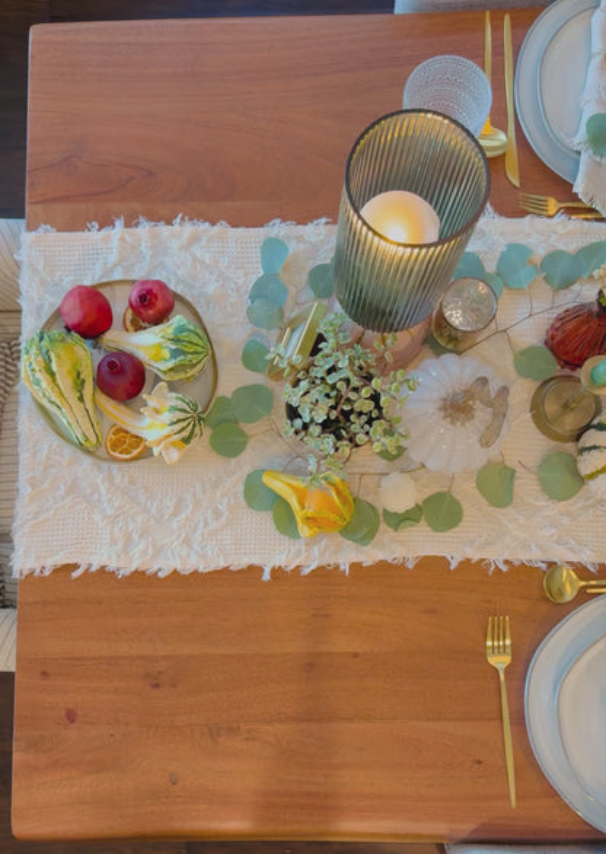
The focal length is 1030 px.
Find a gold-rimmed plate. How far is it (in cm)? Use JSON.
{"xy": [181, 386], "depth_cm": 118.5}
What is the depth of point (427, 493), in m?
1.186
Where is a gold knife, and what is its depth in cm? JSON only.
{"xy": [510, 108], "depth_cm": 128.2}
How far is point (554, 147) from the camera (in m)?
1.265
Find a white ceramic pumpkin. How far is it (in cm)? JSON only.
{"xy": [455, 414], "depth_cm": 111.0}
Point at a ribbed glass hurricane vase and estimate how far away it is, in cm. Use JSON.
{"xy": [436, 179], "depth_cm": 106.3}
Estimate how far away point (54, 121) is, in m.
1.274
